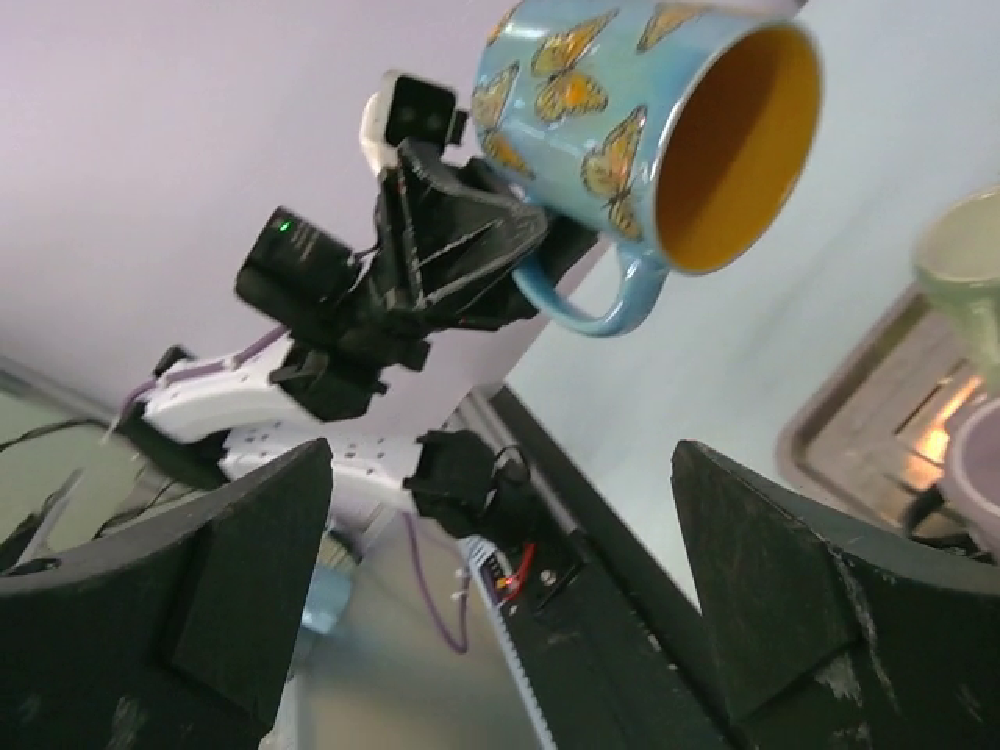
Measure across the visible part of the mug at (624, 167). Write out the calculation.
Physical size ≈ 11.8 cm
Edges: (494, 167), (802, 167)
Size in the image = 802 − 494 = 308 px
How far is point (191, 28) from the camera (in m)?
0.63
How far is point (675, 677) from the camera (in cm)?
43.6
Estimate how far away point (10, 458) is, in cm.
72.1
